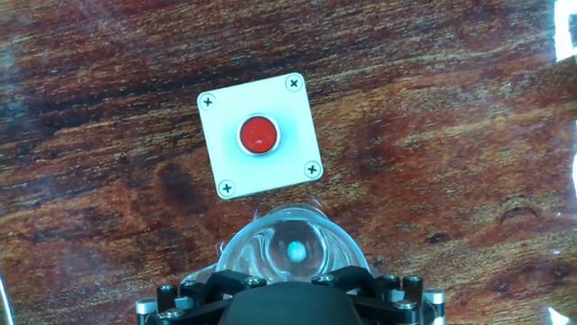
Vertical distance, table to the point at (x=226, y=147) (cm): 9
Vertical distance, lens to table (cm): 36
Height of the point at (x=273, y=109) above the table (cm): 9
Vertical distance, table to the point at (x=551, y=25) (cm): 0
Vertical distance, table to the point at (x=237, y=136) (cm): 9
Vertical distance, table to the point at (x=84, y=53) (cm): 0
